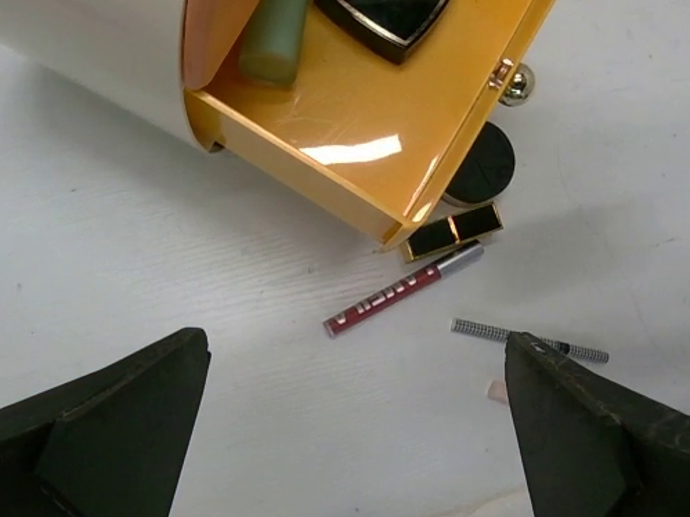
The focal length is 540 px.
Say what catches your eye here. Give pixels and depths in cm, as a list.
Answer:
- yellow drawer (356,125): 31.2 cm

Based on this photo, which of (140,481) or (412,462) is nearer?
(140,481)

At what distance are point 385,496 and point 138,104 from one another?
30.4cm

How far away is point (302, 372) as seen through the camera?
0.39m

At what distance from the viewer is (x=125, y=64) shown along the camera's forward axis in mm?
229

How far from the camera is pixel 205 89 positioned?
11.92 inches

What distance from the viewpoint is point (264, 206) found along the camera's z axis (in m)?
0.40

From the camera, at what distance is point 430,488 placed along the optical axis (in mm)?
393

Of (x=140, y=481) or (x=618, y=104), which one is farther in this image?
(x=618, y=104)

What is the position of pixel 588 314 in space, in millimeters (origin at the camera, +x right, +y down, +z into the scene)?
(195, 45, 423)

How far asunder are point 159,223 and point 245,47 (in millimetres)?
157

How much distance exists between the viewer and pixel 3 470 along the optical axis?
7.1 centimetres

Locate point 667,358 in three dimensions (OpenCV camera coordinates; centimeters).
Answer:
(26.4, 8.2, 42.7)

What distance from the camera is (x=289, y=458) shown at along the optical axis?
384mm

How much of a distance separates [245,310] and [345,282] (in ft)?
0.24

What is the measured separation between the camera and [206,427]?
380mm

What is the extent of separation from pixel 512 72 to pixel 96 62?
7.59 inches

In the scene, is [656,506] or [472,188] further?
[472,188]
